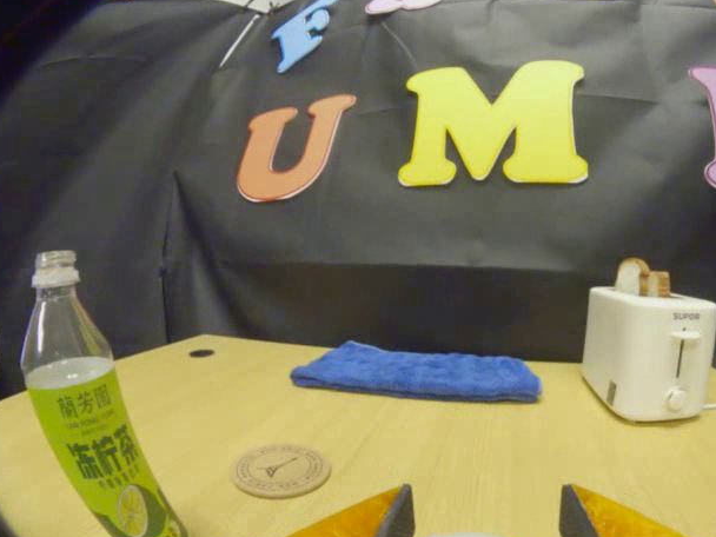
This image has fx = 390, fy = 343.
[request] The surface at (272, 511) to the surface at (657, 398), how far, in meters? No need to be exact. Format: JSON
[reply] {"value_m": 0.42}
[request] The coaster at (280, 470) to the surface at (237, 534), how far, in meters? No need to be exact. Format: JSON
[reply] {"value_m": 0.10}
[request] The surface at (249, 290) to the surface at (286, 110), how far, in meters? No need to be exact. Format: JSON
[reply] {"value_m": 0.52}
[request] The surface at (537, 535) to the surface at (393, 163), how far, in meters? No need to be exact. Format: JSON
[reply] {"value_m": 0.71}
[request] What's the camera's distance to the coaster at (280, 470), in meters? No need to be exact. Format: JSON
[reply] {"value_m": 0.29}
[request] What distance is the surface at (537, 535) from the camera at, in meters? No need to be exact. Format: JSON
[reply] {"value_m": 0.17}
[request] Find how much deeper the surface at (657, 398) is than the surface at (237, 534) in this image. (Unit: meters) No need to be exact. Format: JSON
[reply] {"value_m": 0.09}
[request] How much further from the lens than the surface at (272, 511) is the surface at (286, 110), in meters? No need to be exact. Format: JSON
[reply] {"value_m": 0.67}
